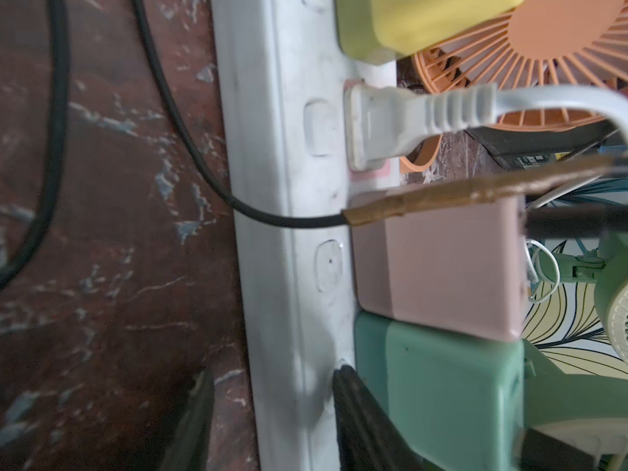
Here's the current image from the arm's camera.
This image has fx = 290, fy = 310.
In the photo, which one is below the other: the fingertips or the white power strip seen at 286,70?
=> The fingertips appear below the white power strip seen at 286,70 in the photo.
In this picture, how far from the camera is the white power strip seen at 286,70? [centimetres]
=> Depth: 8.1 cm.
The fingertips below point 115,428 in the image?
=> No.
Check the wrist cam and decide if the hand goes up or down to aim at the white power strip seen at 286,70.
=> Move up in the image.
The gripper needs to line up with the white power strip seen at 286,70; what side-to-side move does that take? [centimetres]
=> Close to 0.4 cm right.
